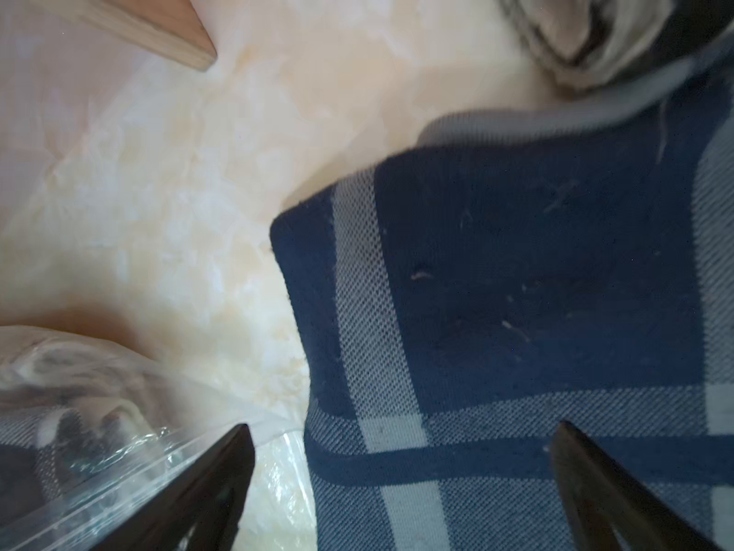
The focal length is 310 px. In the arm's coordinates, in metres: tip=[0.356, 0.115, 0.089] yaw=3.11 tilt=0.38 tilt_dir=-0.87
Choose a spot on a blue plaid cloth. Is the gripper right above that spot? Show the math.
Blue plaid cloth: at (542, 272)
Spot straight below the gripper: (424, 375)
Offset right in the picture ~ 0.045 m
Offset up in the picture ~ 0.043 m
Picture right, in the arm's axes = (cos(yaw), sin(yaw)) = (cos(3.11), sin(3.11)) = (-1.000, 0.032)
Picture up, in the arm's axes = (-sin(yaw), cos(yaw)) = (-0.032, -1.000)
Move = offset right * picture right + offset up * picture up = 0.045 * (-1.000, 0.032) + 0.043 * (-0.032, -1.000) = (-0.046, -0.042) m
New position = tip + move = (0.356, 0.115) + (-0.046, -0.042) = (0.310, 0.073) m
Length of the move = sqrt((-0.046)**2 + (-0.042)**2) = 0.062 m
Lined up (within 0.02 m)? 0.062 >= 0.02, so no
